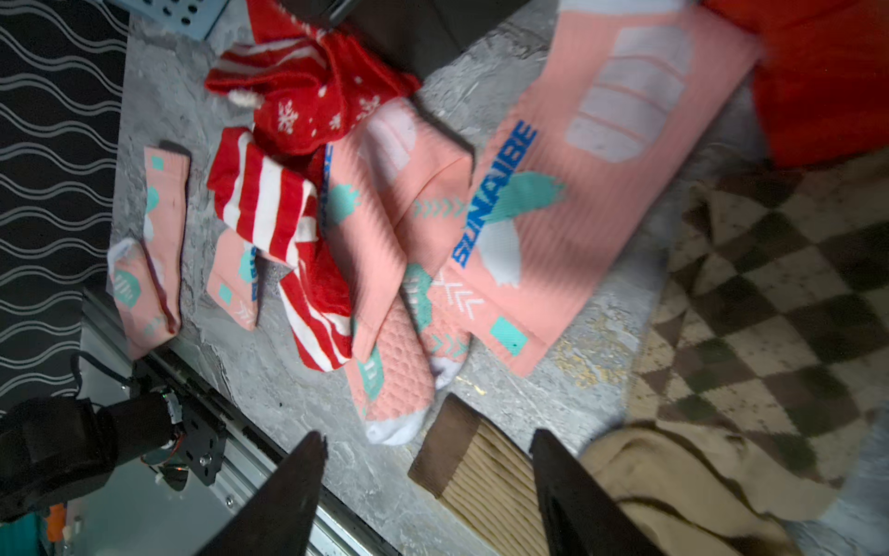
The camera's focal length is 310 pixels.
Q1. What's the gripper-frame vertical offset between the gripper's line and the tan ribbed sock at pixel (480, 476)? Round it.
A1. 5 inches down

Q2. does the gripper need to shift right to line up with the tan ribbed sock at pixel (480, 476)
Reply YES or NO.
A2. YES

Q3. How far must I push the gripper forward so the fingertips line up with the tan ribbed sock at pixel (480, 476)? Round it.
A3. about 3 inches

